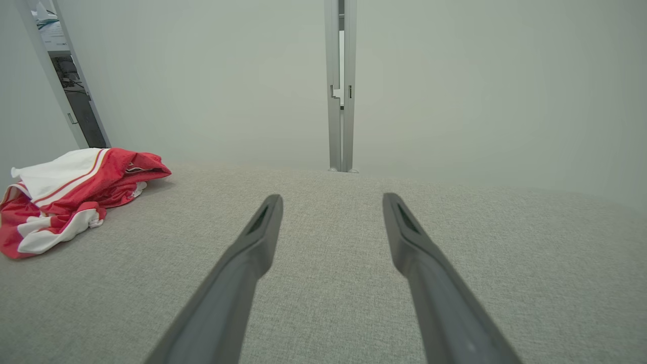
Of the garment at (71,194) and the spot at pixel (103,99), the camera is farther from the spot at pixel (103,99).
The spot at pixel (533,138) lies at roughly 65.3 centimetres from the camera.
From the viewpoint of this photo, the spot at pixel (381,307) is 23.0 centimetres away.
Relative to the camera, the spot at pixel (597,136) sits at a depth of 60.9 centimetres.
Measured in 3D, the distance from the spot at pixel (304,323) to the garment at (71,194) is 39.8 centimetres.
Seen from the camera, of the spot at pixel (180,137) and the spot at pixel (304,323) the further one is the spot at pixel (180,137).
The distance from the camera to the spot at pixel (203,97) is 84.3 centimetres.
